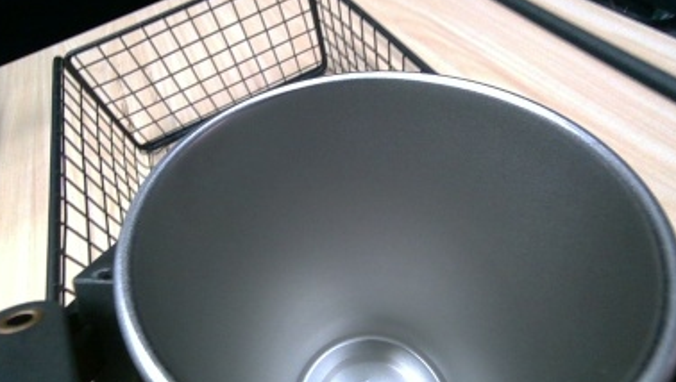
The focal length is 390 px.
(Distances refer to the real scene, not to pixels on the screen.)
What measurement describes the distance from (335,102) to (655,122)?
0.210 metres

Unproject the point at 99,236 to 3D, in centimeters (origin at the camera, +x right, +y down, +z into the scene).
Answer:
(-14.2, 2.7, 22.5)

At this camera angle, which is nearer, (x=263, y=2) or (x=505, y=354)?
(x=505, y=354)

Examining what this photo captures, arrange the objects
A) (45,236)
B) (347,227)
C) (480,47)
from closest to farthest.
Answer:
(347,227) < (45,236) < (480,47)

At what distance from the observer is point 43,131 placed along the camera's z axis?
0.299 meters

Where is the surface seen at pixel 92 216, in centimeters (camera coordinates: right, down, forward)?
(-15.3, 1.6, 23.5)

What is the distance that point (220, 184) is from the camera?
81 mm

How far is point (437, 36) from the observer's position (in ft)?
0.941

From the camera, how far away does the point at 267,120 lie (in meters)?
0.085

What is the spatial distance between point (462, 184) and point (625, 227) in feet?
0.119

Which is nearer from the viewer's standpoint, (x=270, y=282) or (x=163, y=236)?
(x=163, y=236)

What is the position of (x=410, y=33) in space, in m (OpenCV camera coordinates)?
(0.054, -0.120, 0.295)

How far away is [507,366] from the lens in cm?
9.3

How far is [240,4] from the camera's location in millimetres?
368

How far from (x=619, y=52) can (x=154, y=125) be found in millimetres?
312

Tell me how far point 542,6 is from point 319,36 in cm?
16.8

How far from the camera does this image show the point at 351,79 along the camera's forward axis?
8.6 centimetres

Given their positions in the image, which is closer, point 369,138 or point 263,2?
point 369,138

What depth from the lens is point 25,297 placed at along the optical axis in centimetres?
20.7

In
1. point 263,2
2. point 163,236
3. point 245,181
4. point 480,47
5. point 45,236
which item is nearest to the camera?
point 163,236

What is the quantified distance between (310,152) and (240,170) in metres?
0.018

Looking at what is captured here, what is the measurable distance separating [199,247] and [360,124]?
0.149 ft

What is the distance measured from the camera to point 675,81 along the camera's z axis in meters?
0.226
